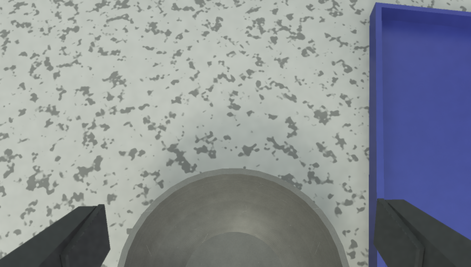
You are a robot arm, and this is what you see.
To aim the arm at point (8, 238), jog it 13.1 cm left and 6.0 cm down.
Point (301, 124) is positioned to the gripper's right.
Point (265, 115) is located 14.2 cm from the end effector's fingertips.
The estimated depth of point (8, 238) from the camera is 21.6 cm.
